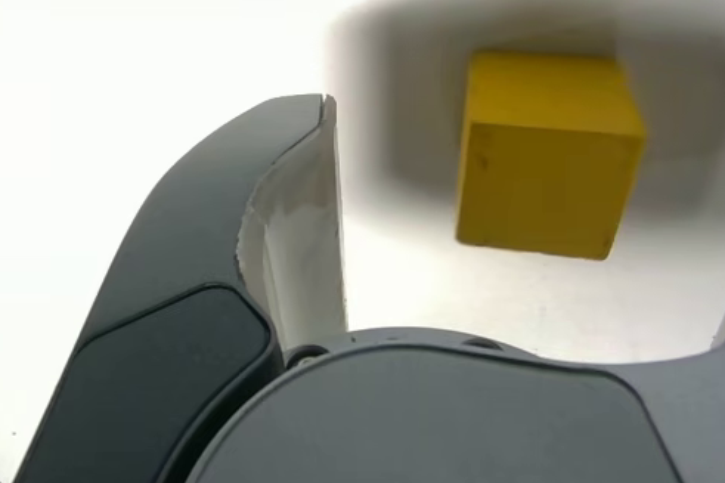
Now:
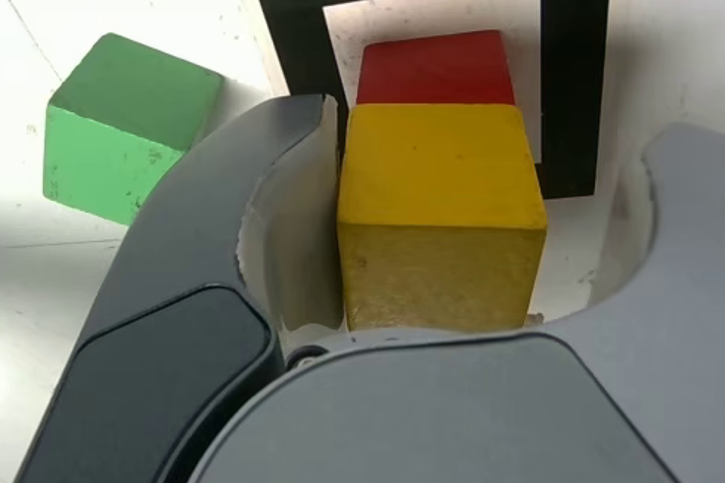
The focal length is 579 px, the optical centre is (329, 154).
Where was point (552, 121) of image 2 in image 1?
out of view
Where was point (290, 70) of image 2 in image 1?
out of view
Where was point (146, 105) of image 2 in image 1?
out of view
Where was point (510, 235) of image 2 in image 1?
moved
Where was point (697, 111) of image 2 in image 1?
out of view
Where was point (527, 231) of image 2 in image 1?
moved
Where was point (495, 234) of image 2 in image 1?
moved
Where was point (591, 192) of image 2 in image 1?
out of view
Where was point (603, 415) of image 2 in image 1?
on the gripper
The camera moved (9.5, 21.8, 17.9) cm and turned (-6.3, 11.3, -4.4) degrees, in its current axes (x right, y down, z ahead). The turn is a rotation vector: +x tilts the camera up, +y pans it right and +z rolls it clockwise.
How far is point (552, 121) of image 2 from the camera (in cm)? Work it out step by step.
Same point in image 1: out of view, so can't triangulate
Depth: about 18.8 cm
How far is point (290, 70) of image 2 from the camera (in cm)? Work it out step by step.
Same point in image 1: out of view, so can't triangulate
Depth: about 18.6 cm
